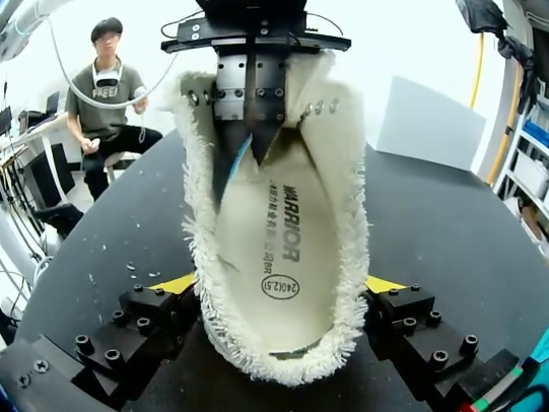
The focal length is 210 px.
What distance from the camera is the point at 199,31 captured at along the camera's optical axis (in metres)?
0.103

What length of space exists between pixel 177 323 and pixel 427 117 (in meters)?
0.438

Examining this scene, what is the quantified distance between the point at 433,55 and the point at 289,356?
177.2cm

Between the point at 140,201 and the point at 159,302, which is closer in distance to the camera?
the point at 159,302

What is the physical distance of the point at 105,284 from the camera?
0.109 m

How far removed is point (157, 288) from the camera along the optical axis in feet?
0.253

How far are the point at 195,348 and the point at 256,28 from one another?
19.5 cm

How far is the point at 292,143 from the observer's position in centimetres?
15.1

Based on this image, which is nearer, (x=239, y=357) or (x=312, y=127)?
(x=239, y=357)

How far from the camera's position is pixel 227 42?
0.357 feet

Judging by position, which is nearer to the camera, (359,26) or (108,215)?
(108,215)

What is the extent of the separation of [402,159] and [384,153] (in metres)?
0.036

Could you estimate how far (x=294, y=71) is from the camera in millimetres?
129

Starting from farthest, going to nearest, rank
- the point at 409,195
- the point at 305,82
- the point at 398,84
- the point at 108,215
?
the point at 398,84
the point at 409,195
the point at 108,215
the point at 305,82

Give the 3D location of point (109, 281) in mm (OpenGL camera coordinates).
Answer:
(-117, -54, -111)

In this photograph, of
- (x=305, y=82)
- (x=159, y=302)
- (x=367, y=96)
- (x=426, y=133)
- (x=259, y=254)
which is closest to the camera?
(x=159, y=302)

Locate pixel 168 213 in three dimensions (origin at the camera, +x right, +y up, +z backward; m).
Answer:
(-0.093, -0.007, -0.174)

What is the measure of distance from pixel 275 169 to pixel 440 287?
0.162 meters

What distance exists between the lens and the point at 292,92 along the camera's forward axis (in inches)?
5.29

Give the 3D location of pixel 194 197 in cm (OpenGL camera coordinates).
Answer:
(-3.6, 0.4, -9.2)

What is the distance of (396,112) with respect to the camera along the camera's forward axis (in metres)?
0.294

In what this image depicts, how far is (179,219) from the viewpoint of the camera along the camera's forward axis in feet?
0.555

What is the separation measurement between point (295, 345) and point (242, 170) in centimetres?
10.6
